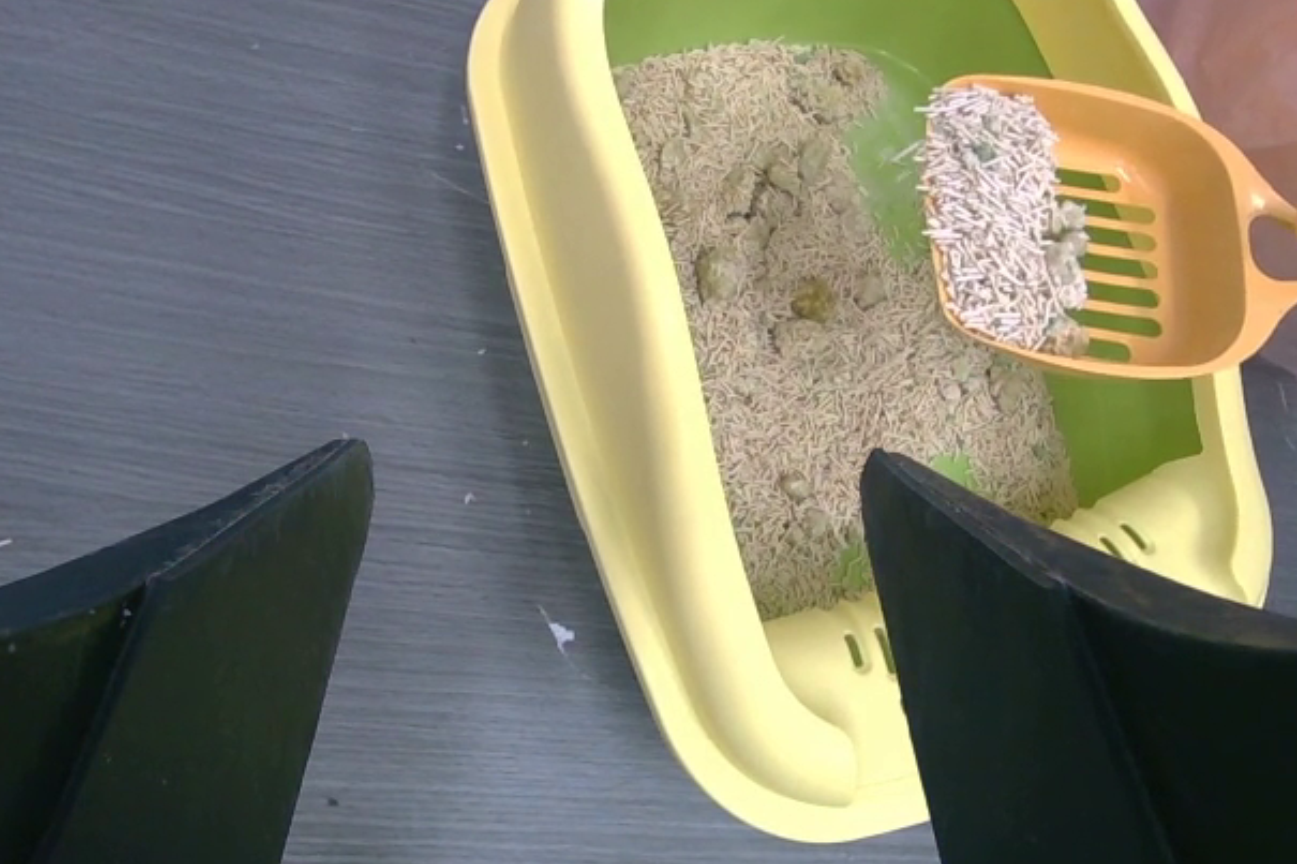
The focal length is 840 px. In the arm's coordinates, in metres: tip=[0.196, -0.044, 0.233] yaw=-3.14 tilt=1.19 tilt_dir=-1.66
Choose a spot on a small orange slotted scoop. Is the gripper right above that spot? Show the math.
Small orange slotted scoop: pixel (1180, 303)
Going straight down, the gripper lands at: (498, 551)
Gap right in the picture ≈ 0.206 m
Gap up in the picture ≈ 0.076 m
Picture right, in the arm's axes = (cos(yaw), sin(yaw)) = (cos(-3.14), sin(-3.14)) = (-1.000, -0.002)
Picture up, in the arm's axes = (-sin(yaw), cos(yaw)) = (0.002, -1.000)
Move = gap right × picture right + gap up × picture up = 0.206 × (-1.000, -0.002) + 0.076 × (0.002, -1.000) = (-0.206, -0.076) m
Goal = tip + move = (0.196, -0.044) + (-0.206, -0.076) = (-0.010, -0.120) m
Length of the move = √((-0.206)² + (-0.076)²) = 0.220 m
Lined up (within 0.02 m)? 0.220 ≥ 0.02, so no
